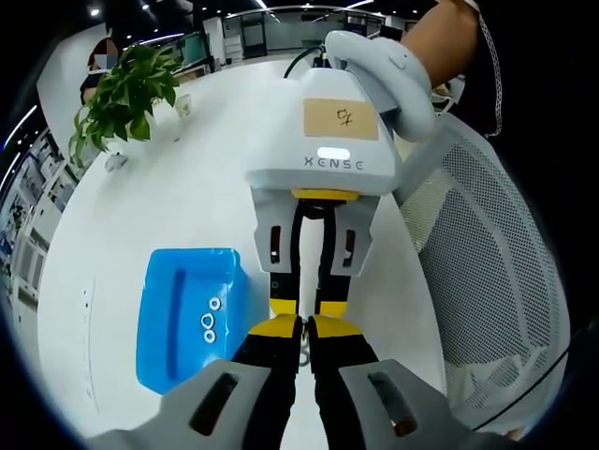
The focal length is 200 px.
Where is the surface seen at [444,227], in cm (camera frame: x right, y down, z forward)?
(23.3, 0.3, 26.7)

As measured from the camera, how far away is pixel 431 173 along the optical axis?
25.1 cm

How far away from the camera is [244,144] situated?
1.274 ft

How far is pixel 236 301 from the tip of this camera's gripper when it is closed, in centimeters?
9.4

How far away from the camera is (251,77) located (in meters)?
0.79

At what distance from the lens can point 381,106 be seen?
8.8 centimetres

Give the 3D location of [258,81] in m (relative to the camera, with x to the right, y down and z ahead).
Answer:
(-0.205, -0.666, 0.720)

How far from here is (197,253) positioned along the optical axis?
0.625 ft

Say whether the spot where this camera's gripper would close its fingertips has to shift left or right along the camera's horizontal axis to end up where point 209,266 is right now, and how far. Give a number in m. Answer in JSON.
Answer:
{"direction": "left", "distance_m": 0.114}

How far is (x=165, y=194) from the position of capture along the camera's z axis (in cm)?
31.9

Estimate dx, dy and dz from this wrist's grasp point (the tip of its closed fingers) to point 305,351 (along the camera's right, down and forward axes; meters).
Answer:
(-0.001, 0.074, 0.063)

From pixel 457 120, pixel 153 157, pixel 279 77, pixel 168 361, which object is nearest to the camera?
pixel 168 361

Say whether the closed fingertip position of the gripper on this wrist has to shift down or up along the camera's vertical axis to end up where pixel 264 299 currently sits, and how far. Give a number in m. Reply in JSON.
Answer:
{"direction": "down", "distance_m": 0.027}

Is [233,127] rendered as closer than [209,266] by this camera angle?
No

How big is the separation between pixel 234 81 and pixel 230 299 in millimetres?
1062

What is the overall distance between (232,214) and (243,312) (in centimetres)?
14.8

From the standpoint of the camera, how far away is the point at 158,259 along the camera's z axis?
0.625 ft

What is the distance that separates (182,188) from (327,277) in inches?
12.82

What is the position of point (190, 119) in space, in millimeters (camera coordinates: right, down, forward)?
(-380, -357, 518)

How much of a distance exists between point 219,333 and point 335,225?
6.99 inches

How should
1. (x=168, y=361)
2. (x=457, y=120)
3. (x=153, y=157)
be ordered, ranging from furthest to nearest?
(x=153, y=157), (x=457, y=120), (x=168, y=361)

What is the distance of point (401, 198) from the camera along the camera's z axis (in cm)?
30.4

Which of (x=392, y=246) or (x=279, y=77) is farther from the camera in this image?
(x=279, y=77)

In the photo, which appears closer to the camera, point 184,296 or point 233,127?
point 184,296

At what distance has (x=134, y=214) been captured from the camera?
29.6cm

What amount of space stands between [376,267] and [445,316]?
0.563 ft

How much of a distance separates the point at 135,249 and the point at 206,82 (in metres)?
1.19
